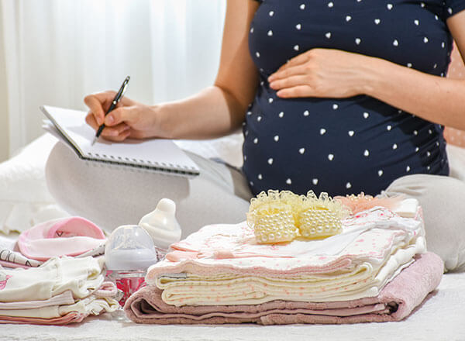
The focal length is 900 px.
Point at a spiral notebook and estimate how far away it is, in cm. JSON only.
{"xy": [116, 150], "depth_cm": 145.4}
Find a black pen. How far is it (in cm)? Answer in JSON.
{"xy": [113, 105], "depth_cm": 150.2}
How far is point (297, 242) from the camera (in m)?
1.06
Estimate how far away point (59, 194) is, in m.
1.53
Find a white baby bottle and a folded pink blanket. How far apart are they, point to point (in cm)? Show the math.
White baby bottle: at (129, 258), depth ≈ 108.0 cm
Folded pink blanket: at (301, 311), depth ≈ 100.0 cm
Difference in the image plane ≈ 20.6 cm
Depth difference = 108.0 − 100.0 = 8.0 cm
Straight-line distance = √(difference in the image plane² + depth difference²) = √(20.6² + 8.0²) = 22.1 cm
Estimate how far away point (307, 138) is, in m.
1.46
